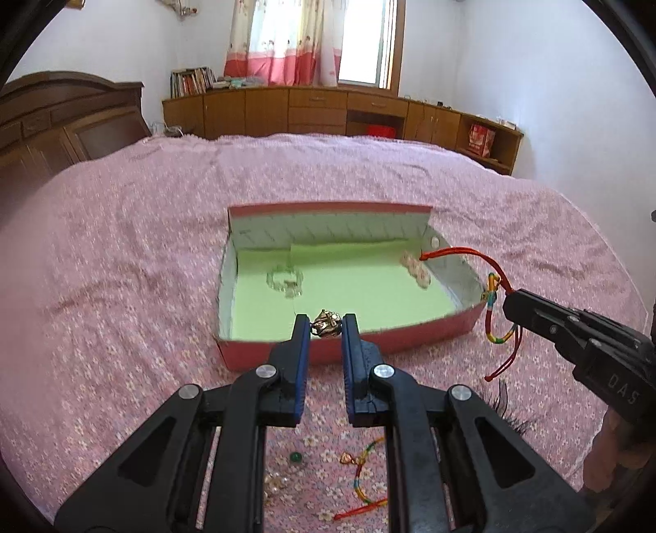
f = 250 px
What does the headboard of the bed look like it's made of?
Dark brown wood

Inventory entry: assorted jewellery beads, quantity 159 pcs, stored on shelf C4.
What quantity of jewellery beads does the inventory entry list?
The entry lists 159 pcs of assorted jewellery beads.

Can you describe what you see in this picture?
Black gripper jaws hold a small metallic ornament in front of an open shallow box of trinkets on a flowered bedspread, with another black gripper at the right and wooden cabinets under a curtained window behind.

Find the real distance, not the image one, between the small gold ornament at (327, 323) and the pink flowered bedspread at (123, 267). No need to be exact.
approximately 34 centimetres

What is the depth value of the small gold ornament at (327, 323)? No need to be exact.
approximately 12 centimetres

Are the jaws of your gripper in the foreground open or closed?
They are partly open, with a small metallic ornament between their tips.

